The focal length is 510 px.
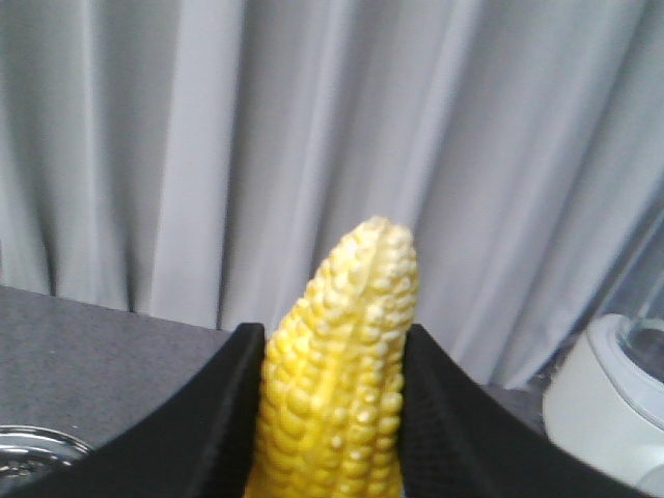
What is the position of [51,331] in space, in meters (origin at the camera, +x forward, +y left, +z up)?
(0.710, 0.383, -0.133)

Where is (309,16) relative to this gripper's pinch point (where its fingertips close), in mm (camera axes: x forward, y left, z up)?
(414, 23, 255)

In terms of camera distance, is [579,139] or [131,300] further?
[131,300]

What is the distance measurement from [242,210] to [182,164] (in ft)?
0.310

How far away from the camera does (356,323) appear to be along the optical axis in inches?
3.89

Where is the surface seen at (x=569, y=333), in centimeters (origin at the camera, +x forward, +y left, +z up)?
(67.1, -30.5, -12.8)

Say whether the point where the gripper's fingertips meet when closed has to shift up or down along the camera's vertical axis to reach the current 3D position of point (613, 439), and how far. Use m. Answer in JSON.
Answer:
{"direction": "down", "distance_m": 0.181}

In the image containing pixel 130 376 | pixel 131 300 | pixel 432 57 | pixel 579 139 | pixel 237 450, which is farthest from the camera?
pixel 131 300

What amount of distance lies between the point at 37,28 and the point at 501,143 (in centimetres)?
53.9

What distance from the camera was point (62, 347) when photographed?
690 mm

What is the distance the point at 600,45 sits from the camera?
0.532 meters

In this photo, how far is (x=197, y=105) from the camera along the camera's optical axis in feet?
1.926

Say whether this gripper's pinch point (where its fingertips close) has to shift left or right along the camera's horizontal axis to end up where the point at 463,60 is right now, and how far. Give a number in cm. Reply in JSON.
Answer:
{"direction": "right", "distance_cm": 14.0}

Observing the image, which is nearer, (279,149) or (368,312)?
(368,312)

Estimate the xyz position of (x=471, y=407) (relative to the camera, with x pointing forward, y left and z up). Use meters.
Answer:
(0.082, -0.022, -0.027)

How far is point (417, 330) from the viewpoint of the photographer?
0.359 feet

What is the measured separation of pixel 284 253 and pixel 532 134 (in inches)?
13.11

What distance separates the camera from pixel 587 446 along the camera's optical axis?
56.9 centimetres

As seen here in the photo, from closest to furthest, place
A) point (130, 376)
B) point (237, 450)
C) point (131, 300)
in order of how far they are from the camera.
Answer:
point (237, 450) → point (130, 376) → point (131, 300)

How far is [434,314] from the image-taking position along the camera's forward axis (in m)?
0.728

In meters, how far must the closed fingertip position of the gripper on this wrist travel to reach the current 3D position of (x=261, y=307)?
0.633

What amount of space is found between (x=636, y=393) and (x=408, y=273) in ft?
1.770

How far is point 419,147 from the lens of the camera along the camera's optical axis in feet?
1.940

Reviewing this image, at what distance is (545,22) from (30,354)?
2.371 feet

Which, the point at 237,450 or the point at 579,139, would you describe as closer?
the point at 237,450

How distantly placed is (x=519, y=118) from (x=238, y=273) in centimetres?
41.5

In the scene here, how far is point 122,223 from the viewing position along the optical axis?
70.4cm
